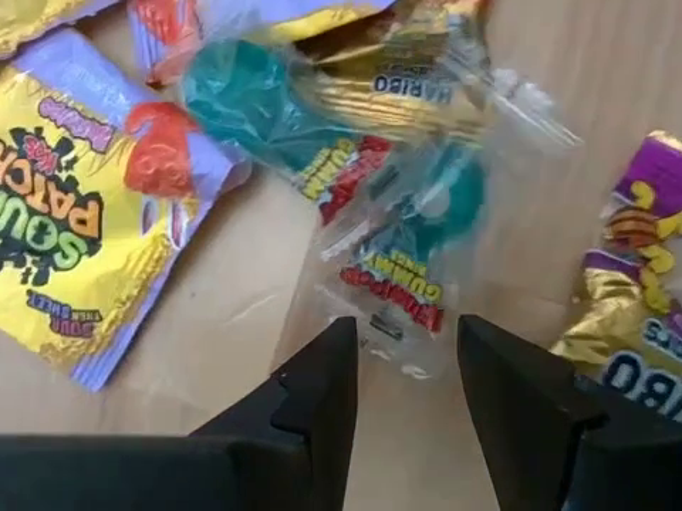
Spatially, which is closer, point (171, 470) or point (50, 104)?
point (171, 470)

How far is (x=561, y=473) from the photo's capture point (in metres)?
0.059

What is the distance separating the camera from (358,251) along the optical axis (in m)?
0.117

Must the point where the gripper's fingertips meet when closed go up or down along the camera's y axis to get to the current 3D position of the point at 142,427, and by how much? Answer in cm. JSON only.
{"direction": "down", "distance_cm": 2.6}

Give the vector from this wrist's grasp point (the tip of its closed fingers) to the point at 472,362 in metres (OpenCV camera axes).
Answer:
(0.012, 0.001, -0.017)

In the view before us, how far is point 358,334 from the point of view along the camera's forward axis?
0.122 m

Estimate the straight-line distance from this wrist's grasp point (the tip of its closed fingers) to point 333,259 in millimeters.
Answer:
28

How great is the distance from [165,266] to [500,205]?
90 mm

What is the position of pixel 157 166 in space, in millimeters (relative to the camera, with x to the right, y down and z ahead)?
(-45, -22, 114)

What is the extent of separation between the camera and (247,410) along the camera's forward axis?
6.3 centimetres

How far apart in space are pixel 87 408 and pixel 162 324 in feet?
0.100

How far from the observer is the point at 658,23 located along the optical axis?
0.398ft

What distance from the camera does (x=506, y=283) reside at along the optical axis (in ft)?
0.401

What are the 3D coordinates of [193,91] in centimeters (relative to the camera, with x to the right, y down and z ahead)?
(-3.6, -4.0, 11.4)

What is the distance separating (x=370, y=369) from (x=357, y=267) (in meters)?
0.028

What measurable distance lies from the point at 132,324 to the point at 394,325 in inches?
2.70

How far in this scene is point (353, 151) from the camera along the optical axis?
0.379 ft

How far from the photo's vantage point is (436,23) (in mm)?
114

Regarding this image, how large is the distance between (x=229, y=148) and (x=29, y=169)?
5.3 cm

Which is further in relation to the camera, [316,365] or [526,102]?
[526,102]

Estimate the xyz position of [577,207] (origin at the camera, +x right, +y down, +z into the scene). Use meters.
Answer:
(0.064, -0.013, 0.121)

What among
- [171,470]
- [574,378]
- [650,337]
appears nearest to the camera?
[171,470]

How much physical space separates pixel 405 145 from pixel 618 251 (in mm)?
62

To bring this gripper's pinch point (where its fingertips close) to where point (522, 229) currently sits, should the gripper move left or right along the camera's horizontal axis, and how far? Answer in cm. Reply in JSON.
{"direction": "right", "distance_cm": 3.4}

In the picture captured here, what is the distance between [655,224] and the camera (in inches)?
4.53

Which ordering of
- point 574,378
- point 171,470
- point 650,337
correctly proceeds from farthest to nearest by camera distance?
1. point 650,337
2. point 574,378
3. point 171,470

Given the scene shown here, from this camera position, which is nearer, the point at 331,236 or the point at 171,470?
the point at 171,470
